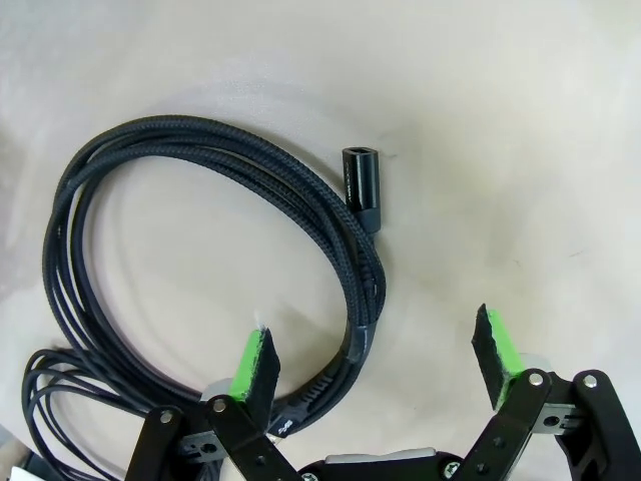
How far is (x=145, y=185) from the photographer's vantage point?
0.478 ft

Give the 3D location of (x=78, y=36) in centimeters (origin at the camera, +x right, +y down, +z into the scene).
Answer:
(-11.3, -9.7, 12.1)

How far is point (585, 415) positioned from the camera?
7.7 cm

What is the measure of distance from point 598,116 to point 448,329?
0.125 metres

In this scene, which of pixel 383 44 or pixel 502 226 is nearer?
pixel 383 44

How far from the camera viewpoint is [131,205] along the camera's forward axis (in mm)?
149

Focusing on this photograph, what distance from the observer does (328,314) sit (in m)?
0.164

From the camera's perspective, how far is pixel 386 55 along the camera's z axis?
0.404 feet

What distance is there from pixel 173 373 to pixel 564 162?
22.4 centimetres

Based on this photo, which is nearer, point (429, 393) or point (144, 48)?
point (144, 48)

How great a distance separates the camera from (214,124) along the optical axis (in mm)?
123

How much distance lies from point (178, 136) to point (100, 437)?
0.246m

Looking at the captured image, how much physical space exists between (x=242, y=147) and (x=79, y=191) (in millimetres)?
90

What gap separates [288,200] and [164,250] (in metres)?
0.066

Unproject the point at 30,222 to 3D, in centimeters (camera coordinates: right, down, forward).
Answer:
(-16.2, -1.3, 15.6)

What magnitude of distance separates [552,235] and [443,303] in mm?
61

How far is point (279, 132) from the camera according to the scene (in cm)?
13.6

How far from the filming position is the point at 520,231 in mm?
145

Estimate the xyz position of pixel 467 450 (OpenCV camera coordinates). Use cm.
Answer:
(9.5, 13.4, 19.9)

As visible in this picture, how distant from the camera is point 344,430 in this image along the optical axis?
0.633 feet

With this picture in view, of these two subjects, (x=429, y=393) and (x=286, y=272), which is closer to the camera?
(x=286, y=272)
